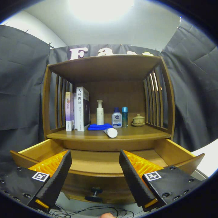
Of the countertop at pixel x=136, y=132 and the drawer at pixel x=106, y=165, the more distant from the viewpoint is the countertop.
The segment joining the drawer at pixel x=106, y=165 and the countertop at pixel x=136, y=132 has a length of 213 millimetres.
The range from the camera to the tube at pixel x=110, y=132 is 359 millimetres.
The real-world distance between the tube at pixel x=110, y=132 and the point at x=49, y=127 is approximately 286 millimetres.
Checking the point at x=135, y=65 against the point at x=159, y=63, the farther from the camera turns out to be the point at x=135, y=65.
